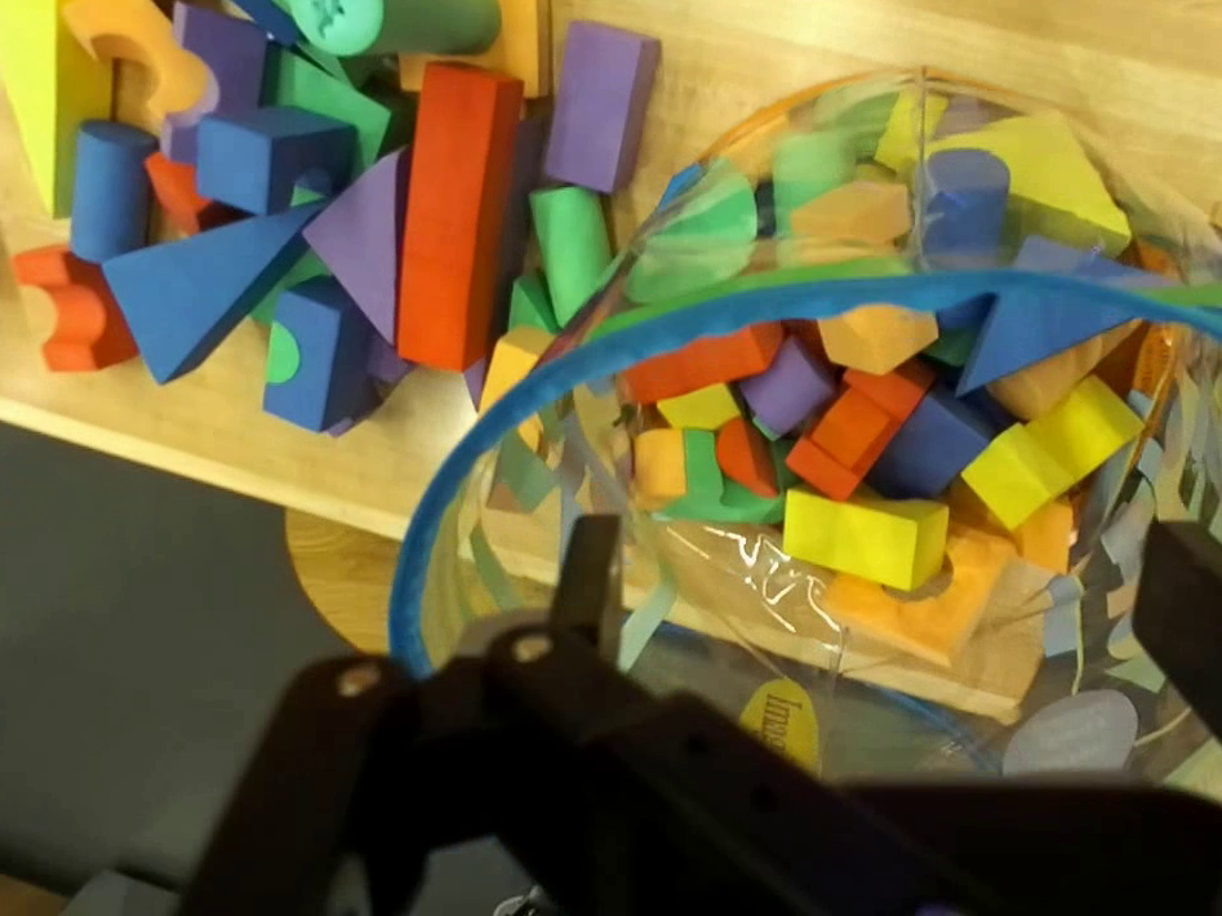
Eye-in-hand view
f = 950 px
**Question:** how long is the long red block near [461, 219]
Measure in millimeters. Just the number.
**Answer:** 150

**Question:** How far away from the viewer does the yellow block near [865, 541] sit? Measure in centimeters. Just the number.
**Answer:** 48

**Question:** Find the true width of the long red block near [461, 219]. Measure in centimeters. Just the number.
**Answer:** 5

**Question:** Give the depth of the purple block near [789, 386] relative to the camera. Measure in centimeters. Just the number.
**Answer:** 47

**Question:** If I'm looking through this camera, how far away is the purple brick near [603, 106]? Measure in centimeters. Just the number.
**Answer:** 47

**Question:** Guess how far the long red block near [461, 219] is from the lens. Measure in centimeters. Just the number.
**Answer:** 47

